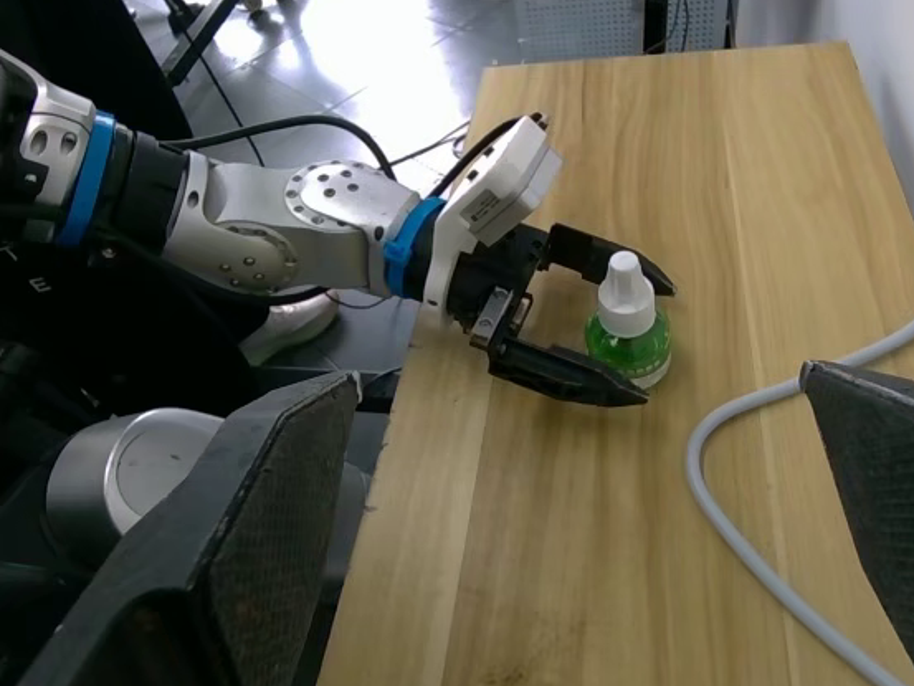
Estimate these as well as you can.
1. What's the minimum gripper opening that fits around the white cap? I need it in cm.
2.7 cm
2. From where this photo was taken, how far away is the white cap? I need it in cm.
31.4 cm
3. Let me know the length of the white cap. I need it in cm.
4.4 cm
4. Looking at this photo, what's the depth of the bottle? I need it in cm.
32.6 cm
